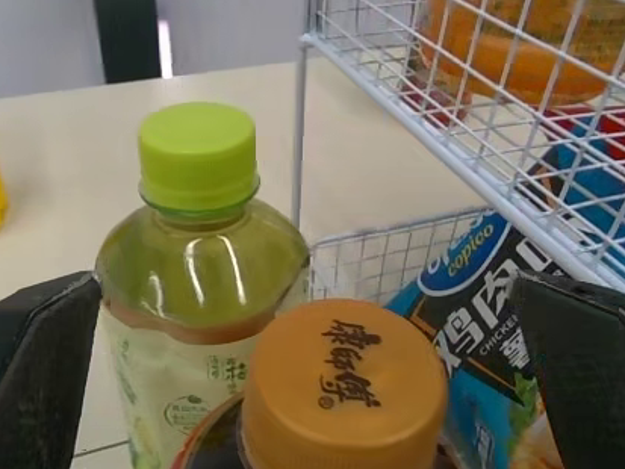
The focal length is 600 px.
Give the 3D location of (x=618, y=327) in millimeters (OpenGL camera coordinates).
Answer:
(38, -12, -78)

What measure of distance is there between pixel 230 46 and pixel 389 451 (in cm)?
74.3

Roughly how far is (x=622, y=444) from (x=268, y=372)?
0.045 m

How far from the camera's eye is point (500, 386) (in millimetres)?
200

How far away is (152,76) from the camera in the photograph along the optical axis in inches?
28.25

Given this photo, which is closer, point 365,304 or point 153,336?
point 365,304

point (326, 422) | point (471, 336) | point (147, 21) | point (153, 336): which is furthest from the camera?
point (147, 21)

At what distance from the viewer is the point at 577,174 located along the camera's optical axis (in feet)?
0.738

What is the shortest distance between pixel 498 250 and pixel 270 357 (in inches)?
6.08

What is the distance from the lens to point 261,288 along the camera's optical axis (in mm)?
154

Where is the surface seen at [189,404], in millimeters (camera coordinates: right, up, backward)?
(-34, -47, -163)

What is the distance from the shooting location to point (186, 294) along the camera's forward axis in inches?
5.85

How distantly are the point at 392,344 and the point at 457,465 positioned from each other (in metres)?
0.039

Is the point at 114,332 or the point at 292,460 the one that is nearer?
the point at 292,460

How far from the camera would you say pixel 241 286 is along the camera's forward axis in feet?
0.496

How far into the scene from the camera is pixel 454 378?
21.8 cm

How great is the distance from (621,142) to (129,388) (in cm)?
21.2

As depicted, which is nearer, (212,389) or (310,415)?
(310,415)

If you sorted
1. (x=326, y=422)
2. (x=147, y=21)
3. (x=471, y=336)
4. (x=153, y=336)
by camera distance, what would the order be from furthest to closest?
1. (x=147, y=21)
2. (x=471, y=336)
3. (x=153, y=336)
4. (x=326, y=422)

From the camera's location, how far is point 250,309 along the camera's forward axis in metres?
0.151

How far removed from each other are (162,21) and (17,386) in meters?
0.706

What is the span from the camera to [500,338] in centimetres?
20.6

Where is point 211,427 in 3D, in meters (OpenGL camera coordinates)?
(-0.020, -0.038, -0.117)
